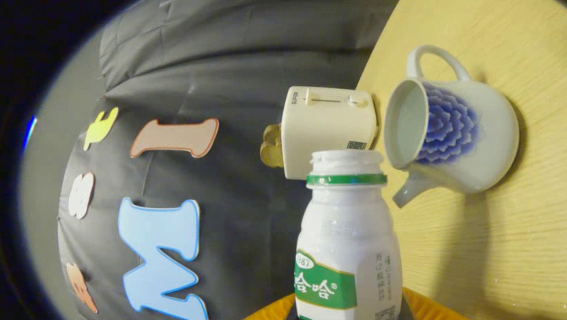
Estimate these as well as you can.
I want to know how far the point at x=507, y=264 is from the camera. [cm] Leave out the unit. 6.3
the point at x=476, y=251 vs the point at x=258, y=284, which is further away point at x=258, y=284
I'm trying to figure out if the point at x=320, y=215 or the point at x=240, y=240 is closer to the camera. Which? point at x=320, y=215
Between the point at x=258, y=284 and the point at x=496, y=303, how far is it? [cm] Leave out the unit. 48.6
I want to know how far the point at x=503, y=217 is from the camera. [cm] Leave out the unit. 8.2
How long would a straight line from the point at x=503, y=217 to the point at x=476, y=251 be? [cm] Leave out the unit. 3.9
